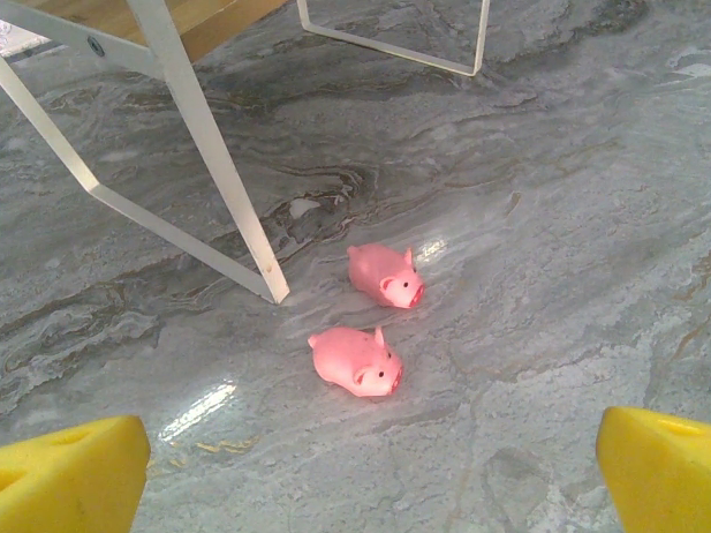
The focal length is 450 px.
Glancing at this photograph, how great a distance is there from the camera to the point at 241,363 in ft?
0.848

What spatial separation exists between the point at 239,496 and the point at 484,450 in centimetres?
12.1

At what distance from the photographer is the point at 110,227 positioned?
33.4 cm

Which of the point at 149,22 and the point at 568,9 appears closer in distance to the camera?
the point at 149,22

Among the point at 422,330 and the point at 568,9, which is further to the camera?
the point at 568,9

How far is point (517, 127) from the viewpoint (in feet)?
1.183

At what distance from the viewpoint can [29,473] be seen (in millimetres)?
68

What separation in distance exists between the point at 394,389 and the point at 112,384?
16.1 cm

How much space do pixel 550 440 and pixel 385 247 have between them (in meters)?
0.134

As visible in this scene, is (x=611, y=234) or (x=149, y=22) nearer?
(x=149, y=22)

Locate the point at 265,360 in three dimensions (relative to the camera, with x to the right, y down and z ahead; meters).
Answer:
(-0.051, 0.054, 0.259)

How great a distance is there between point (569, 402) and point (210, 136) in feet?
0.697

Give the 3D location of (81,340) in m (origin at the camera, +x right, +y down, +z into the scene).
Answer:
(-0.169, 0.046, 0.278)

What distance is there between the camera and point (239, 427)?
237 mm

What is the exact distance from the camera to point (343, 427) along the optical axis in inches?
9.12

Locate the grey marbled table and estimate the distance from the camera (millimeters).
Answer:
(564, 196), 311 millimeters

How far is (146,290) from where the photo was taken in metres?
0.297

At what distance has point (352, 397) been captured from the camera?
241 millimetres
